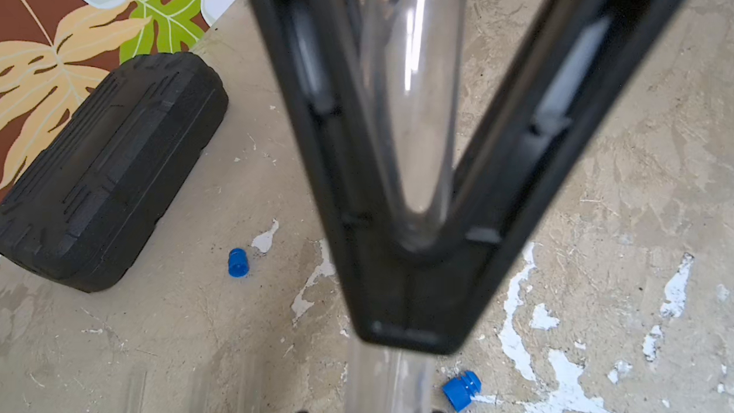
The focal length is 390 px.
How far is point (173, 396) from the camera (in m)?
0.294
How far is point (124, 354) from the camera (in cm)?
32.8
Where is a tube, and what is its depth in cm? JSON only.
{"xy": [133, 390], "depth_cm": 30.6}
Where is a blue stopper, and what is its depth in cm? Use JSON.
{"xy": [461, 388], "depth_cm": 22.8}
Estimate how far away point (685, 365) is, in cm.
21.2
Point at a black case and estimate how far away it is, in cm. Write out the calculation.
Pixel: (71, 224)
Edges: (36, 273), (198, 57)
Size in the image = √((198 − 36)² + (273 − 57)²) = 270 px
Actual size ≈ 23.9 cm
Distance from the camera = focal length × actual size / size in the image = 390 × 23.9 / 270 = 34.5 cm
